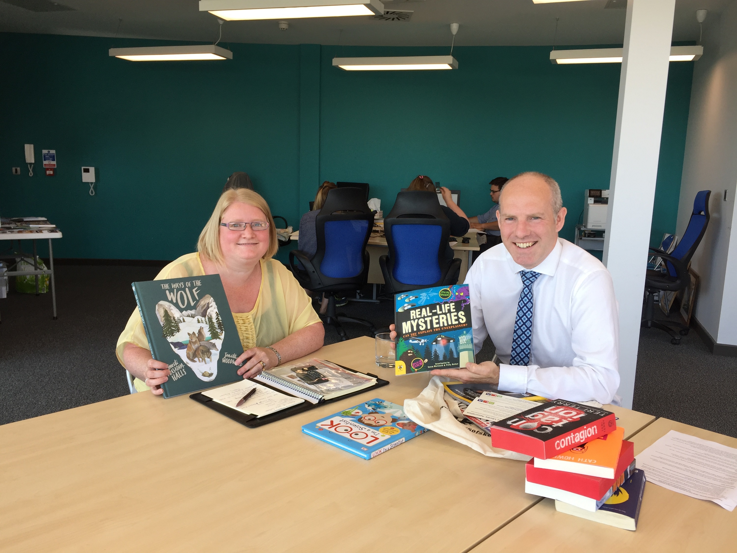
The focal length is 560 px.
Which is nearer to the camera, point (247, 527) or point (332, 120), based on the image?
point (247, 527)

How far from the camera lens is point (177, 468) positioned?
1.22m

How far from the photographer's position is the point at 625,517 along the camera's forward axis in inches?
41.6

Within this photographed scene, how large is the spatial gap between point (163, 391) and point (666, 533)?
4.14 ft

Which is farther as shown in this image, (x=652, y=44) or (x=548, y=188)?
(x=652, y=44)

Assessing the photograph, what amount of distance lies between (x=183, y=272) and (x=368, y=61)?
519 centimetres

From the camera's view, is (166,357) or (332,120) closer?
(166,357)

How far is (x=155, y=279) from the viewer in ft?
5.55

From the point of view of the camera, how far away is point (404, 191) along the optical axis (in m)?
4.51

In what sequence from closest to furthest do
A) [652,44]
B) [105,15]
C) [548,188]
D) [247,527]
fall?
1. [247,527]
2. [548,188]
3. [652,44]
4. [105,15]

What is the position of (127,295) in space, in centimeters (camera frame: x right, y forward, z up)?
(-278, 652, -21)

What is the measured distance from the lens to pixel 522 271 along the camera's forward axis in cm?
198

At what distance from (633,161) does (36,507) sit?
294cm

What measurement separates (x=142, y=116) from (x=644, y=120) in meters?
7.22

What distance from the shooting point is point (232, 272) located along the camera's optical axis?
2.04 meters

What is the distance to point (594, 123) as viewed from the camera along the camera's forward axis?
7301 millimetres

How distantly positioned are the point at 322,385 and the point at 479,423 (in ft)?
1.64

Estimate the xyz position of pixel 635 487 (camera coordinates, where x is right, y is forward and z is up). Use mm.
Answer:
(545, 1152, -430)

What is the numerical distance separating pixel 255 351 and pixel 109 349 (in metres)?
3.27

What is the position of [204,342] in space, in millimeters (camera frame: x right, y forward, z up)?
(-487, 1676, -196)

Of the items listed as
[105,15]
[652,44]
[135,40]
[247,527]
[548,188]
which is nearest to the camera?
[247,527]

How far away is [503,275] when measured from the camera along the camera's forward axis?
6.73 feet

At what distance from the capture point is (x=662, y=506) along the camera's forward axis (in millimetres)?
1132
